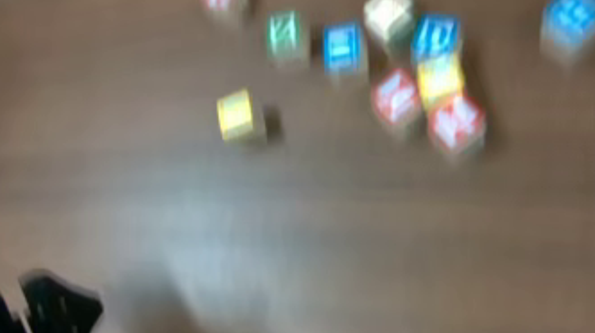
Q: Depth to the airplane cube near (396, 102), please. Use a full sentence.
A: The camera sees the airplane cube near (396, 102) at a depth of 44.0 cm.
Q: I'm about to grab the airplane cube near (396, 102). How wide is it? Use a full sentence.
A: The physical width of the airplane cube near (396, 102) comes out to 3.6 cm.
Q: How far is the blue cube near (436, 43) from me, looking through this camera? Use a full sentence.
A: The depth of the blue cube near (436, 43) is 44.2 cm.
